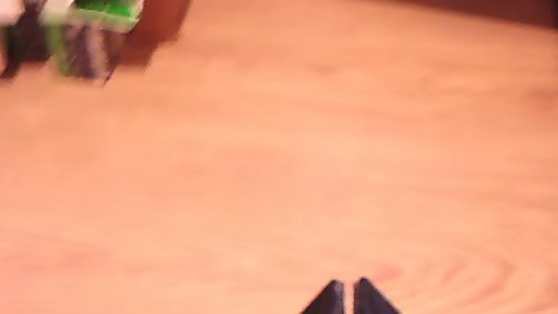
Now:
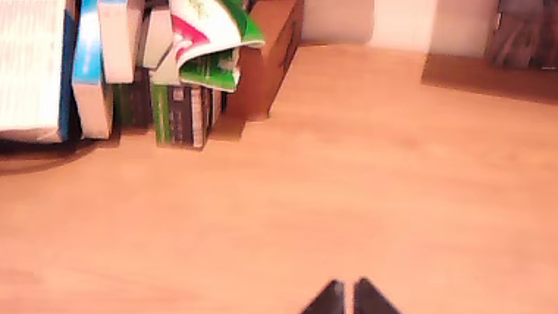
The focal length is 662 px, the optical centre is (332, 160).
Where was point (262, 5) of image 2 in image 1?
out of view
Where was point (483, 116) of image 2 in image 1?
[400, 35]
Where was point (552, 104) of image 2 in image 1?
[470, 18]
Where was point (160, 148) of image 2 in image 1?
[60, 86]
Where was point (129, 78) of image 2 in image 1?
[18, 16]
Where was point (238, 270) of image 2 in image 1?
[149, 225]
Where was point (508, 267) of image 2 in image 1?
[414, 207]
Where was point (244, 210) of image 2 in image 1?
[154, 156]
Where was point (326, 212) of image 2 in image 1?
[238, 154]
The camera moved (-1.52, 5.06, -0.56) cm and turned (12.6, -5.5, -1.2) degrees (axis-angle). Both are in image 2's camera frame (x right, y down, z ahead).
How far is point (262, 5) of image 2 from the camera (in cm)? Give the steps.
In image 1: out of view, so can't triangulate
Depth by eye ≈ 52.2 cm
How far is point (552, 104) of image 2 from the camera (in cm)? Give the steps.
In image 1: (470, 18)
Lens distortion: small
Corrected for the turn = (470, 18) rotated by (-12.6, 5.5, 1.2) degrees = (536, 168)
Shift in y = 168 − 104 = 64 px
Pixels from centre = 168 − 160 = 8 px
Depth = (focal length × move down − pixels from centre × move ahead) / shift = (662 × 5.06 − 8 × (-0.56)) / 64 = (3349.72 − (-4.48)) / 64 = 3354.2 / 64 = 52.4 cm
